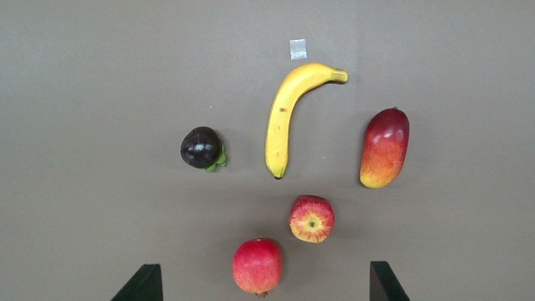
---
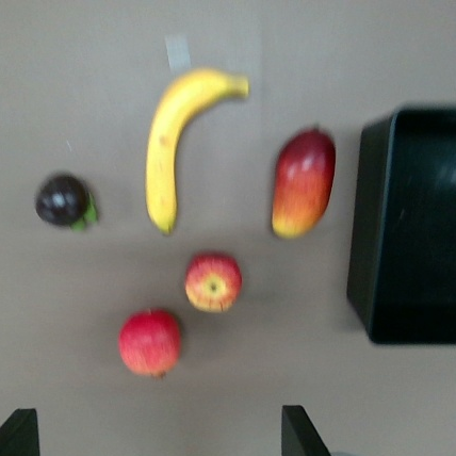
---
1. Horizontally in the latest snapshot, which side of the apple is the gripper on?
Left.
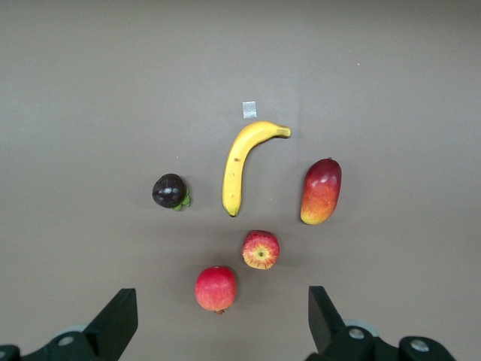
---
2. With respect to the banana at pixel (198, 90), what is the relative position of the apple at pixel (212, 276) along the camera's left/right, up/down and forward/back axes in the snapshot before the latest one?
1.6 cm right, 19.8 cm down and 2.3 cm forward.
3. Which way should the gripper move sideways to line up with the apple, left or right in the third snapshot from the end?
Right.
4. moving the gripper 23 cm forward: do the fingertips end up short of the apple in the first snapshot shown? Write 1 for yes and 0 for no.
1
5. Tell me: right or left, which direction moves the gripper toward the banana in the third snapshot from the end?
Right.
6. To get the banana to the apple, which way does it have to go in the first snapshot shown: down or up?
Down.
